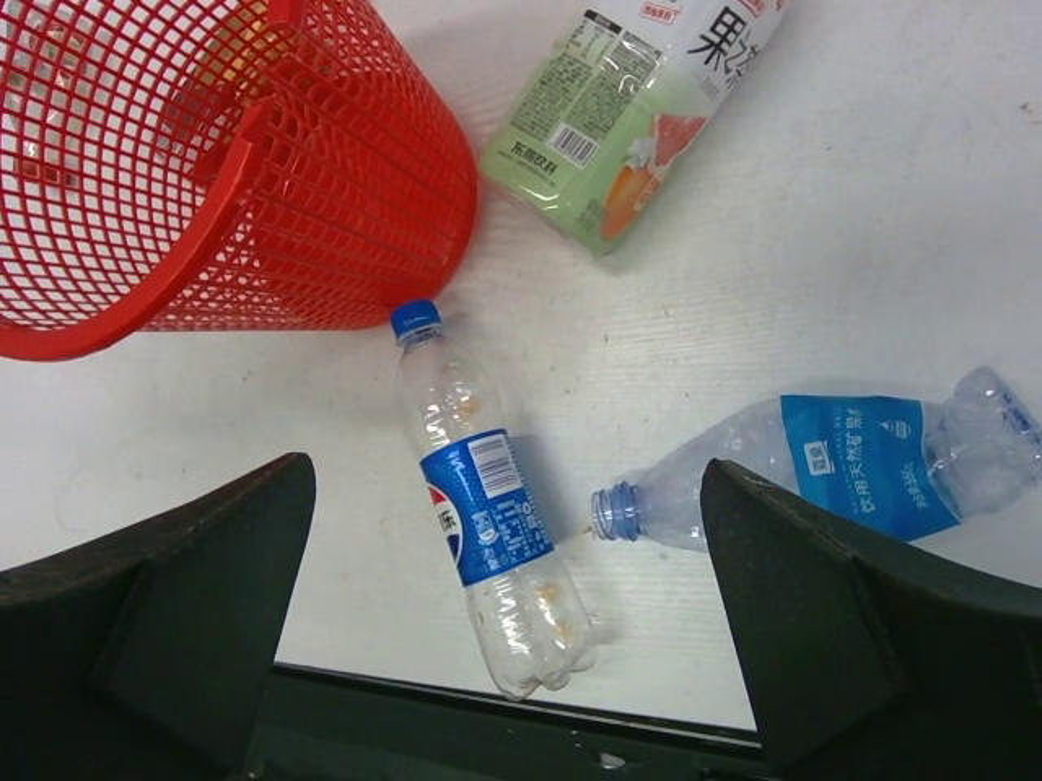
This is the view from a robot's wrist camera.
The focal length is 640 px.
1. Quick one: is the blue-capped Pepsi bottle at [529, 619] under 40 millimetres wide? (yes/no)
no
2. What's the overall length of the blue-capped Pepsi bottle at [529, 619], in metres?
0.236 metres
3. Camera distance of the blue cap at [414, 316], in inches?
15.6 inches
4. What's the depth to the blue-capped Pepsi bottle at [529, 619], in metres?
0.347 metres
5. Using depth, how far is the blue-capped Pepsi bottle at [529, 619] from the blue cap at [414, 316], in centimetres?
19.0 centimetres
